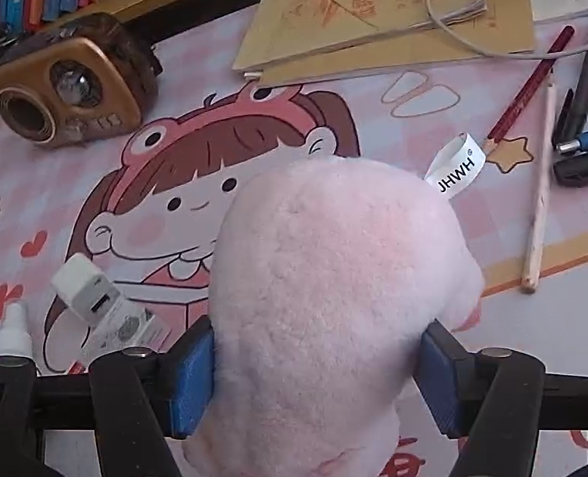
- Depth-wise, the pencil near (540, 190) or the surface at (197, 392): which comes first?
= surface at (197, 392)
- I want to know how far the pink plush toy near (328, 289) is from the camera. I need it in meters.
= 0.122
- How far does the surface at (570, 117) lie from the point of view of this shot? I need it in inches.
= 9.9
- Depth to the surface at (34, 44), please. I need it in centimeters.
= 38.6
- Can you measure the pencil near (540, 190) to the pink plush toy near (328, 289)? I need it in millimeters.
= 156
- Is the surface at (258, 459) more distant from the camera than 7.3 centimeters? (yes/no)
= yes
